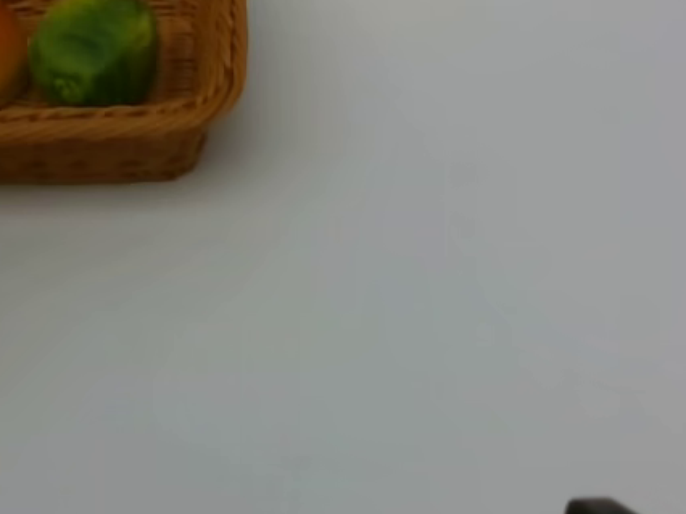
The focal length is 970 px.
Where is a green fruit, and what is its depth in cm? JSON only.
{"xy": [92, 45], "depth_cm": 49.1}
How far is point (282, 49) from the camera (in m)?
0.584
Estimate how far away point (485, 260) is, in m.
0.468
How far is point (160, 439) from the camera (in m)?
0.419
